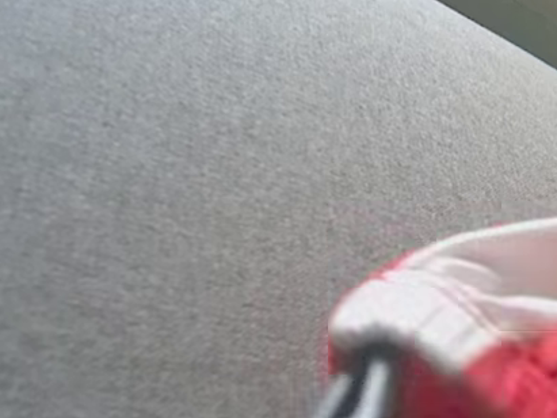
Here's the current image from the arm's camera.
Prompt: Would the spot at column 205, row 282 be more than 0.28 meters from the camera in this shot? Write 1 for yes and 0 for no.
Response: 0

Prompt: Which has the lower depth value, the spot at column 552, row 6 or the spot at column 80, row 110?
Response: spot at column 80, row 110

Prompt: The spot at column 175, row 394 vs the spot at column 80, row 45: is the first one farther from the camera? Write 1 for yes and 0 for no.
Response: 0

Prompt: I want to know how far the spot at column 428, row 38 is from the camera. [meters] Number only.
Response: 0.260

Prompt: If I'm looking through this camera, how far away is the spot at column 16, row 345, in meters? Number only.
Response: 0.126

Prompt: Could you tell me how far apart the spot at column 16, row 345 and the spot at column 80, row 110 really are, in meters? Number only.
Response: 0.057

